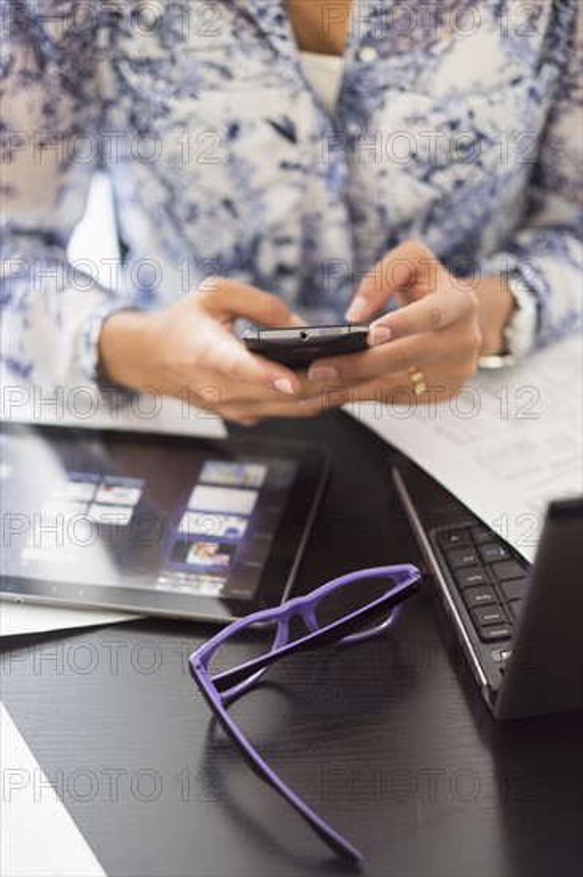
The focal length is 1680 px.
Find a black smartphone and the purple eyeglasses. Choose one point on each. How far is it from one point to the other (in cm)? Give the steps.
Black smartphone: pixel (306, 343), depth ≈ 90.4 cm
Purple eyeglasses: pixel (285, 648), depth ≈ 84.2 cm
Difference in the image plane ≈ 15.6 cm
Depth difference = 90.4 - 84.2 = 6.2 cm
Straight-line distance = √(difference in the image plane² + depth difference²) = √(15.6² + 6.2²) = 16.8 cm
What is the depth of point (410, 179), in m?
1.12
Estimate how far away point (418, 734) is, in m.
0.83
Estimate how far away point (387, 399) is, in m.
1.02
